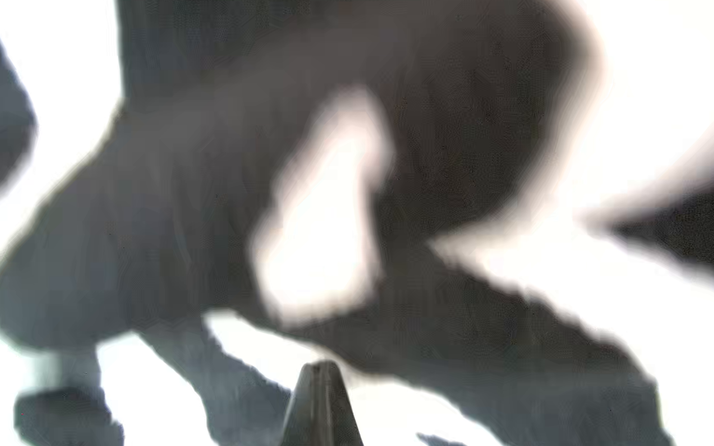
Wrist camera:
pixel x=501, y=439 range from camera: 125 mm
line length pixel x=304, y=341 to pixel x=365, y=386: 30 mm
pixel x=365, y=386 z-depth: 120 mm
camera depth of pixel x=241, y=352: 121 mm
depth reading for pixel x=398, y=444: 130 mm
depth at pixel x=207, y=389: 129 mm
